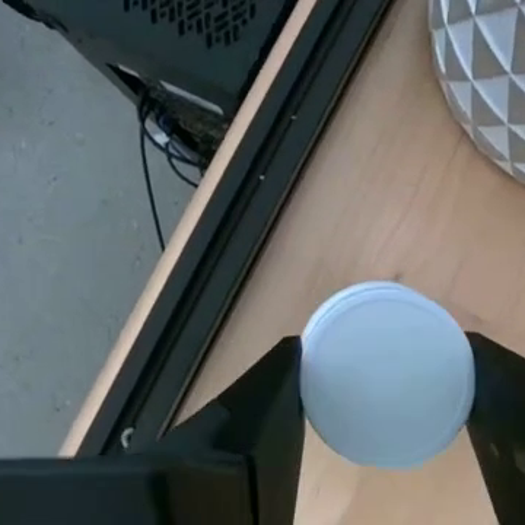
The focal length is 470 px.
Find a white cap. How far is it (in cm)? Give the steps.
Pixel: (390, 375)
Opposite edges: (387, 282), (387, 468)
Size in the image = 468 − 282 = 186 px
Physical size ≈ 3.6 cm
Depth = focal length × physical size / size in the image = 470 × 3.6 / 186 = 9.1 cm
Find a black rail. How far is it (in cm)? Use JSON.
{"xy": [241, 190], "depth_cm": 14.6}
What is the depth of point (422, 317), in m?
0.092
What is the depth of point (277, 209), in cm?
15.1
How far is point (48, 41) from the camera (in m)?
1.029
